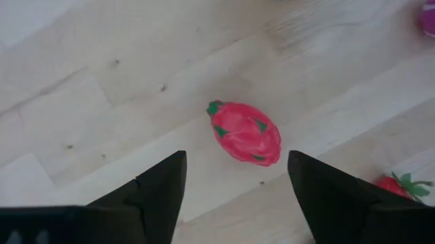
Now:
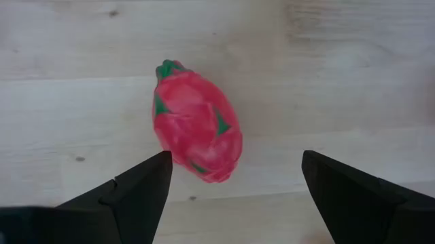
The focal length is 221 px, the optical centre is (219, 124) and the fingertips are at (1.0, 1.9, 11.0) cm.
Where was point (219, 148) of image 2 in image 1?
[266, 140]
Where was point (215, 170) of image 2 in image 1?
[268, 155]
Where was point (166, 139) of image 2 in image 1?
[232, 149]
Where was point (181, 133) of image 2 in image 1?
[241, 141]
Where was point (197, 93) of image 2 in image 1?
[239, 114]
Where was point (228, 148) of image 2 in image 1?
[271, 138]
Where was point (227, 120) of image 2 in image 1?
[262, 121]
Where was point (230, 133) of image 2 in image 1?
[269, 129]
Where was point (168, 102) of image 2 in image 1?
[224, 126]
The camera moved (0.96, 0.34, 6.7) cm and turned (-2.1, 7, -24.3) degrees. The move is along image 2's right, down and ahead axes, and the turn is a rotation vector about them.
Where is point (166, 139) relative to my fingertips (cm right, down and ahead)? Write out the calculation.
In image 1: (232, 149)
Lens distortion: small
Without the rotation = (232, 149) rotated by (2.1, -7, 24.3) degrees = (196, 139)
Parallax in x = 196 - 166 = 30 px
Pixels from centre = 196 - 219 = -23 px
Depth = (focal length × move right - pixels from centre × move ahead) / parallax = (221 × 0.96 - (-23) × 6.7) / 30 = (212.16 - (-154.1)) / 30 = 366.26 / 30 = 12.2 cm
Right of the camera = (x - centre x) × depth / focal length = (166 - 219) × 12.2 / 221 = -2.9 cm
Down from the camera = (y - centre y) × depth / focal length = (139 - 124) × 12.2 / 221 = 0.8 cm
Offset = (right, down, depth) - fingertips = (-2.9, 0.8, 12.2) - (1.0, 1.9, 11.0) = (-3.9, -1.1, 1.2) cm
Between the fingers? no
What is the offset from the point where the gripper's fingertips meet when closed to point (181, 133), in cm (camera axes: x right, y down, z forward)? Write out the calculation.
In image 1: (241, 141)
Lens distortion: small
Without the rotation = (241, 141) rotated by (2.1, -7, 24.3) degrees = (208, 135)
Parallax in x = 208 - 181 = 27 px
Pixels from centre = 208 - 219 = -11 px
Depth = (focal length × move right - pixels from centre × move ahead) / parallax = (221 × 0.96 - (-11) × 6.7) / 27 = (212.16 - (-73.7)) / 27 = 285.86 / 27 = 10.6 cm
Right of the camera = (x - centre x) × depth / focal length = (181 - 219) × 10.6 / 221 = -1.8 cm
Down from the camera = (y - centre y) × depth / focal length = (133 - 124) × 10.6 / 221 = 0.4 cm
Offset = (right, down, depth) - fingertips = (-1.8, 0.4, 10.6) - (1.0, 1.9, 11.0) = (-2.8, -1.5, -0.4) cm
Between the fingers? maybe
